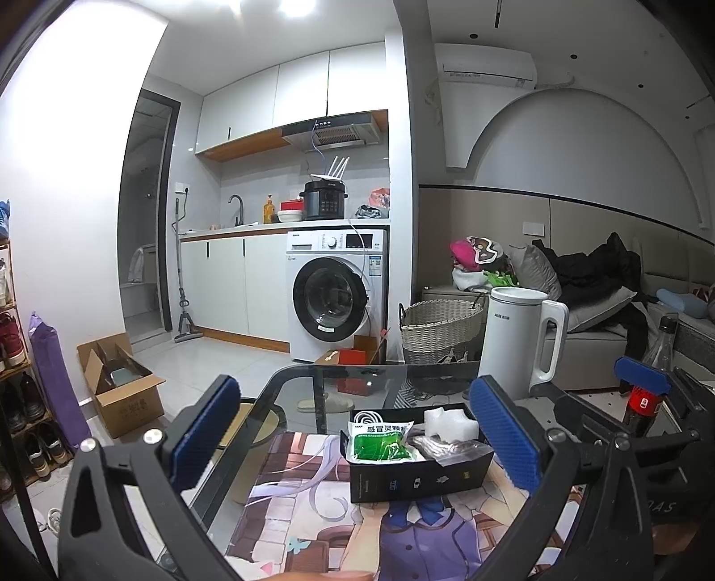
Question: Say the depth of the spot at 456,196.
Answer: ~1839 mm

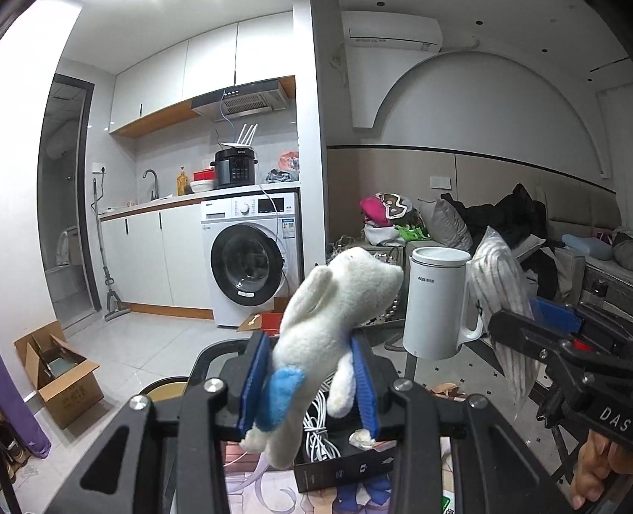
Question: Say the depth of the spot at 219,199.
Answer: ~1446 mm

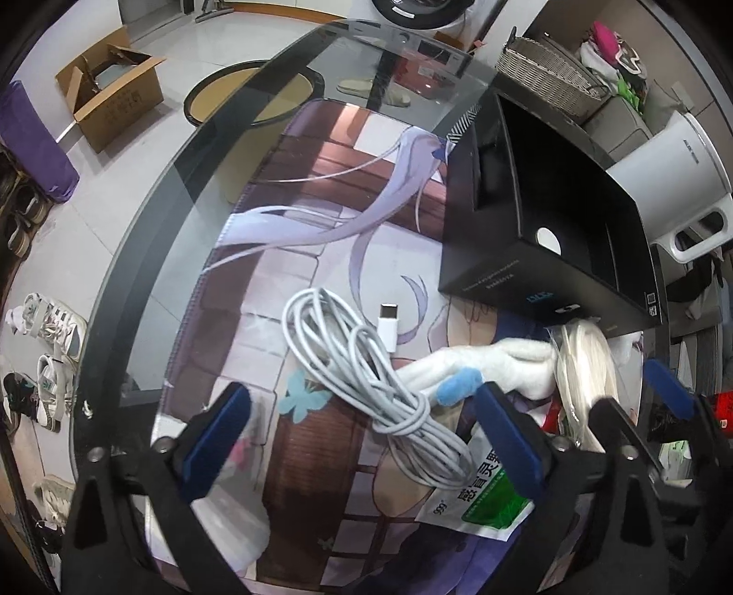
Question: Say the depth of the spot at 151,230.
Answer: ~141 mm

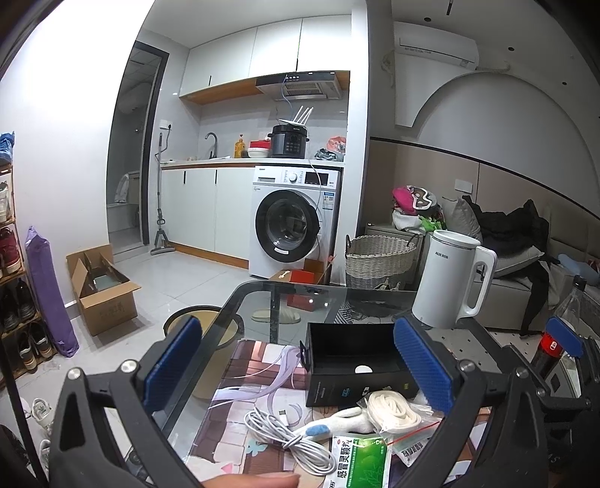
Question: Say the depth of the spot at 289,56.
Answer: ~1439 mm

